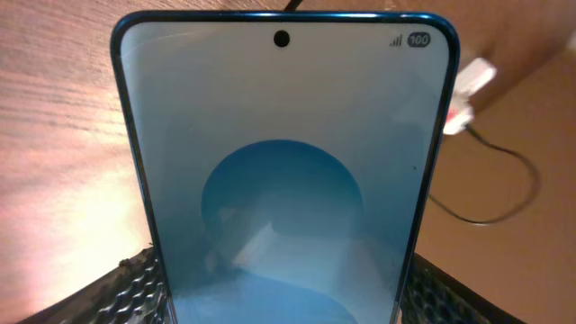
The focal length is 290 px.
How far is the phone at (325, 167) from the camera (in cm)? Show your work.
True size ~ 7.7 cm
Opposite edges: (137, 167), (433, 167)
Size in pixels = 433 - 137 = 296 px
Depth = focal length * true size / size in pixels = 290 * 7.7 / 296 = 7.5 cm
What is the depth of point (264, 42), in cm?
6.4
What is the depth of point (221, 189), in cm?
7.9
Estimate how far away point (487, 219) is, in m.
0.726
